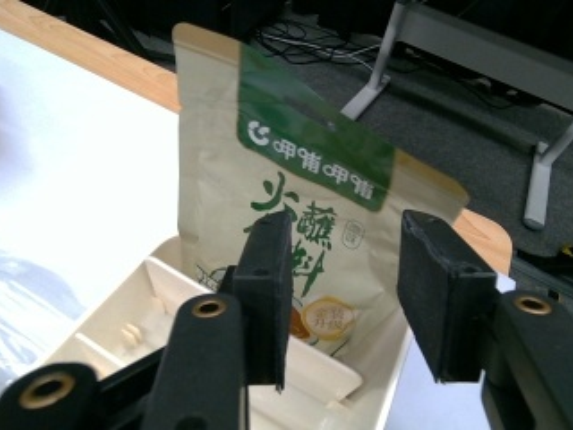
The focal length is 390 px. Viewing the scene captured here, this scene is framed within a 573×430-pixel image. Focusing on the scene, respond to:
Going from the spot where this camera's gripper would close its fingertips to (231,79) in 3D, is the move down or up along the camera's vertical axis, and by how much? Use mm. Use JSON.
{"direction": "up", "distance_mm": 61}

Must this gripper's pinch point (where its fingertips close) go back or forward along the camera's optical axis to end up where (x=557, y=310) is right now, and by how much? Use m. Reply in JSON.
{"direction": "back", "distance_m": 0.049}

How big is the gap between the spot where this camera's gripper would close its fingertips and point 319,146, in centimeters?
5.4

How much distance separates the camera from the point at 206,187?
0.20 m

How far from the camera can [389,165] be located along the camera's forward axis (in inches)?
5.26

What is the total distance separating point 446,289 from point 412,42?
1.64 meters

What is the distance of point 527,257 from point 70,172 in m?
1.31

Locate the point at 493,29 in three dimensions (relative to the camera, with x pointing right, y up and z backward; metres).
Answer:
(0.846, 0.759, -1.528)

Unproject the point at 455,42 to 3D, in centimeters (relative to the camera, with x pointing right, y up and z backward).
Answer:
(64.0, 65.4, -142.4)

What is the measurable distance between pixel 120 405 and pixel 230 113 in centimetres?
13.2

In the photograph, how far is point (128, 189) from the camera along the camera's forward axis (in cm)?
31.7

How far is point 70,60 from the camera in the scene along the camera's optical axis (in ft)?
1.39

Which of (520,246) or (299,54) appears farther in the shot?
(299,54)

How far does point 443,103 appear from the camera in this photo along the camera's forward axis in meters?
1.72

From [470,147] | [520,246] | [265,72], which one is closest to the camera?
[265,72]

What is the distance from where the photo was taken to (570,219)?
1357 mm

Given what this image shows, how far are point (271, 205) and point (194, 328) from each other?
0.13 meters

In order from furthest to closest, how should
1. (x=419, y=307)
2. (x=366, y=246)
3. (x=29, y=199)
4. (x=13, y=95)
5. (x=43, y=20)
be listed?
(x=43, y=20), (x=13, y=95), (x=29, y=199), (x=366, y=246), (x=419, y=307)

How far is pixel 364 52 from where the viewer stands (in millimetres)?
1863

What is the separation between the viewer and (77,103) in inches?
14.67

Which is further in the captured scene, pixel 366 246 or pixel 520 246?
pixel 520 246

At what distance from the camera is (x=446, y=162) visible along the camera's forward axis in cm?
145.6

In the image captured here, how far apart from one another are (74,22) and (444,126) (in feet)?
4.76

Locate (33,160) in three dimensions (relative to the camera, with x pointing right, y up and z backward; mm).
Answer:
(-201, 44, -323)

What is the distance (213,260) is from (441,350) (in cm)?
16.0

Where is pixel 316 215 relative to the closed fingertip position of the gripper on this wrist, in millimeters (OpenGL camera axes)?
(-2, 6, -70)
